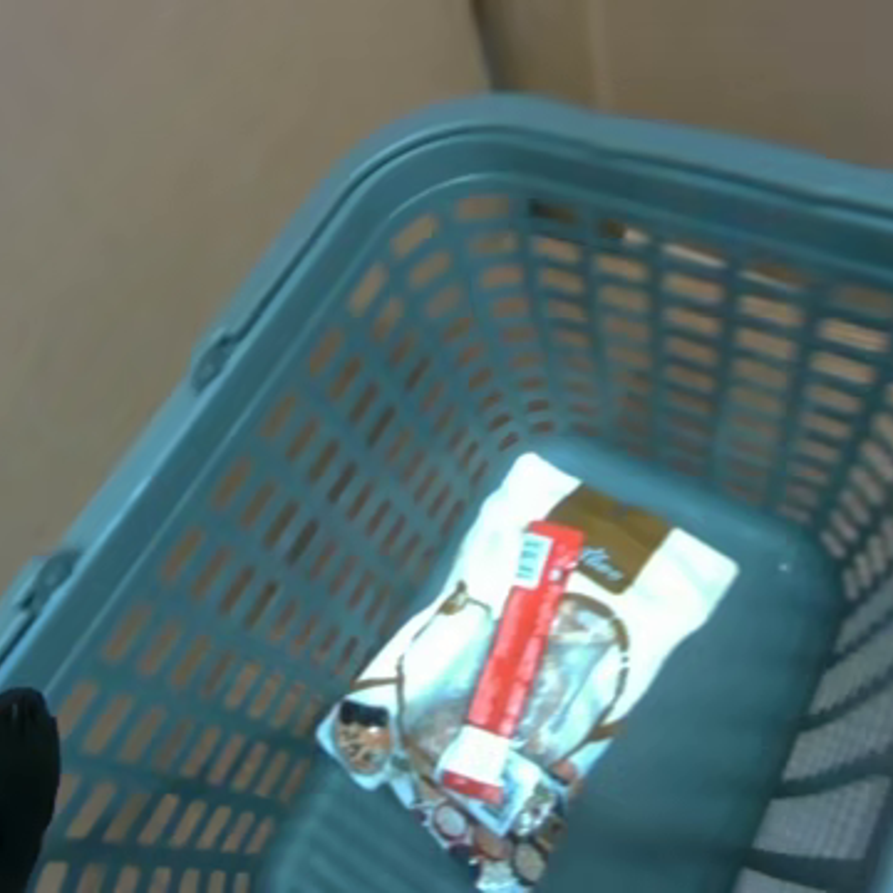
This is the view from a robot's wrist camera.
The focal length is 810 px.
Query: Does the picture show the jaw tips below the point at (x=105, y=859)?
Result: no
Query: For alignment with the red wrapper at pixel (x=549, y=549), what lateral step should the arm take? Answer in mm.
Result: right 46
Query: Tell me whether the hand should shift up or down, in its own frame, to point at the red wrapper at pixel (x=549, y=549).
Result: down
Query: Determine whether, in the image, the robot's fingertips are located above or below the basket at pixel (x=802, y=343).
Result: below
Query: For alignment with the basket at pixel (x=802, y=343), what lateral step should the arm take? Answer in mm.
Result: right 143
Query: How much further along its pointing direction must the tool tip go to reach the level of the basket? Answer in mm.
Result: 262
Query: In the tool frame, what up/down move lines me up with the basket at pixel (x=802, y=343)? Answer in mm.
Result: down 40
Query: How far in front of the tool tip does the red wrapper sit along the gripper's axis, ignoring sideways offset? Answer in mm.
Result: 330
